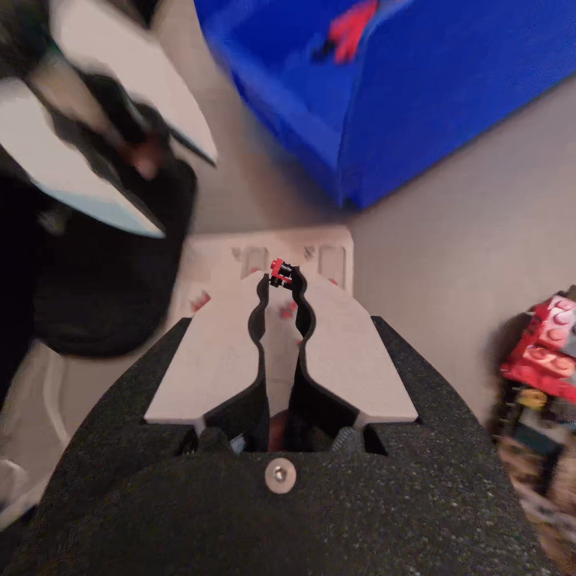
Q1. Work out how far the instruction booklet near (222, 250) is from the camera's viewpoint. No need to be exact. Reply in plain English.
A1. The instruction booklet near (222, 250) lies at roughly 21 cm from the camera.

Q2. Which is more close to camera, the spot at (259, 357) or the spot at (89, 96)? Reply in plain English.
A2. In this photo, of the spot at (259, 357) and the spot at (89, 96), the one closer to the camera is the spot at (259, 357).

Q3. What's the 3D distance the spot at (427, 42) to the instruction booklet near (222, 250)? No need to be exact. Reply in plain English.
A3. Straight-line distance, the spot at (427, 42) to the instruction booklet near (222, 250): 16 cm.

